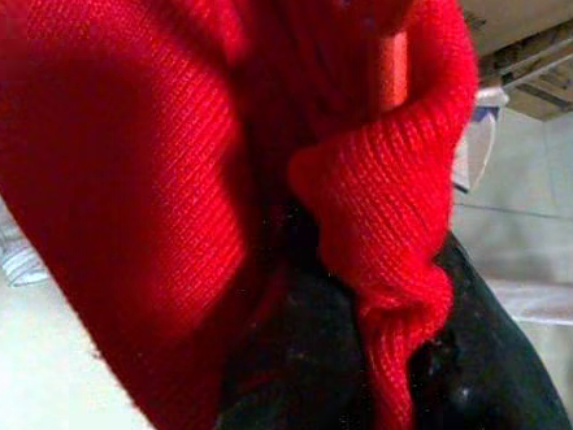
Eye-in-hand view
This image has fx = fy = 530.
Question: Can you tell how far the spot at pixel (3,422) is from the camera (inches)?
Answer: 27

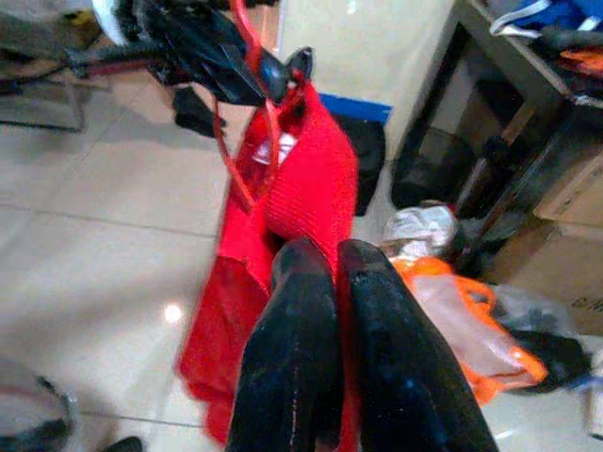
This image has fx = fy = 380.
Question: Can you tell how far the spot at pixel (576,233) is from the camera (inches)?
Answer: 34

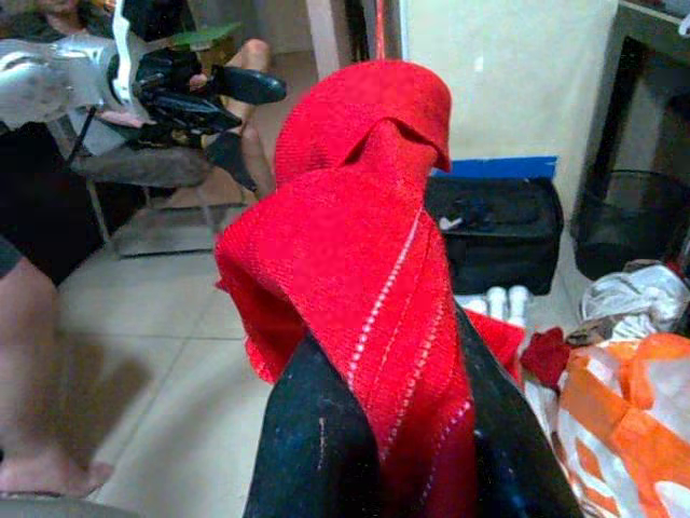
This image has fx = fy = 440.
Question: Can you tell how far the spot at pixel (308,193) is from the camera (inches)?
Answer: 3

